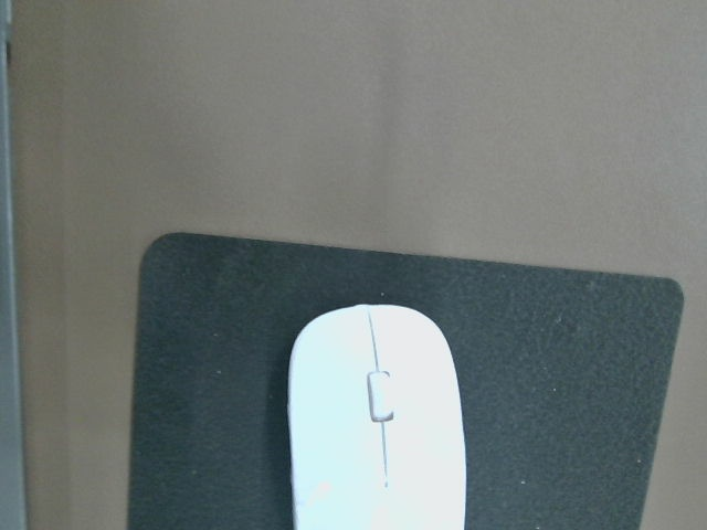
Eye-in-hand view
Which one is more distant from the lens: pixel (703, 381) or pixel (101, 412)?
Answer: Pixel (703, 381)
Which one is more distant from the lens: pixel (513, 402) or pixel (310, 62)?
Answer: Pixel (513, 402)
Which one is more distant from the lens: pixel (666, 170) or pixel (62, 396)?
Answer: Pixel (666, 170)
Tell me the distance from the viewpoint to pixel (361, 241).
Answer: 6.9 inches
